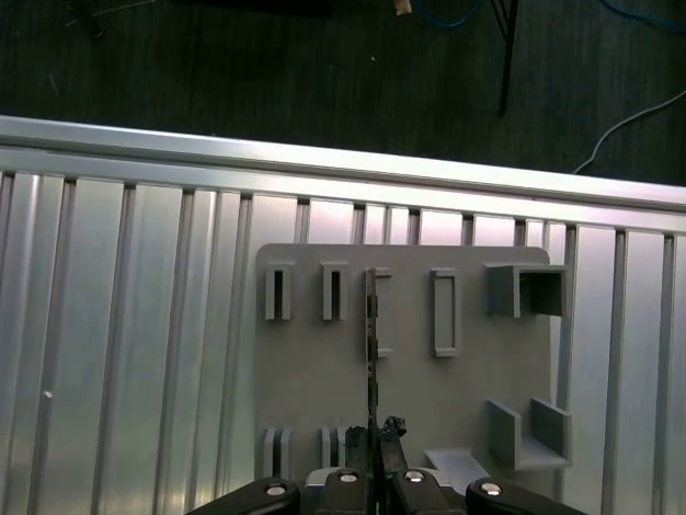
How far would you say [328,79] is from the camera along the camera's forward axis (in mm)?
1153

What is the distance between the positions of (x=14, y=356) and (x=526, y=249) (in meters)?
0.358

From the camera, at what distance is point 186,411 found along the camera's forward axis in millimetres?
291

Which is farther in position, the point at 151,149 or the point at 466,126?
the point at 466,126

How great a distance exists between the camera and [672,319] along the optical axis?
324mm

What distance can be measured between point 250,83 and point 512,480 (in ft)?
3.581

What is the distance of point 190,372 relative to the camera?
0.293 meters

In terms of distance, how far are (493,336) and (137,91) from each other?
44.52 inches

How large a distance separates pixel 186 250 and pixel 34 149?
12.4cm

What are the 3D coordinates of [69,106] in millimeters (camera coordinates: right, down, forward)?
(-694, -382, 1096)

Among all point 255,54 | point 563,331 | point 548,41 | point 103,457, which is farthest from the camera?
point 548,41

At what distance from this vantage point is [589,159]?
1.209 metres

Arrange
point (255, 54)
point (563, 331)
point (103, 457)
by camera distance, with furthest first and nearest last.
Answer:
point (255, 54), point (563, 331), point (103, 457)

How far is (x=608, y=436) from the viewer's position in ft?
1.032

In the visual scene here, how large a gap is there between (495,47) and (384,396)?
120.7 cm

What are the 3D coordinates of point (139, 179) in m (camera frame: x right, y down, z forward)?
(-0.138, -0.053, 0.295)

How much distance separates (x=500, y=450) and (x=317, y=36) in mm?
1147

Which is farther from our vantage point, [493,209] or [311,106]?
[311,106]

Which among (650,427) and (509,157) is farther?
(509,157)

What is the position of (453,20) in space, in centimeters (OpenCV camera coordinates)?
(30.5, -65.8, 120.2)

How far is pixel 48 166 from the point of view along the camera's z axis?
0.291 metres

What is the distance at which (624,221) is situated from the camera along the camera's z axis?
324 millimetres

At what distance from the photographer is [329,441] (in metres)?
0.277
